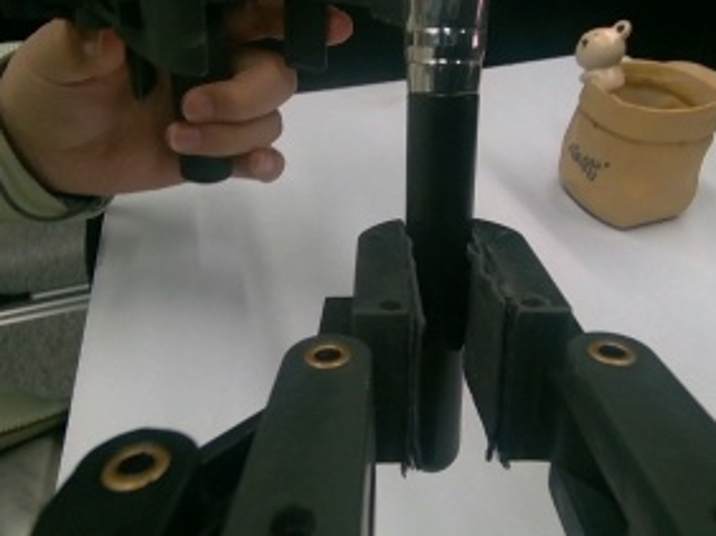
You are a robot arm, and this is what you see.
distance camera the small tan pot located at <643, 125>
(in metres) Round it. 0.29 metres
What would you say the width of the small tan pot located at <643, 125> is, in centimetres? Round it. 8 centimetres
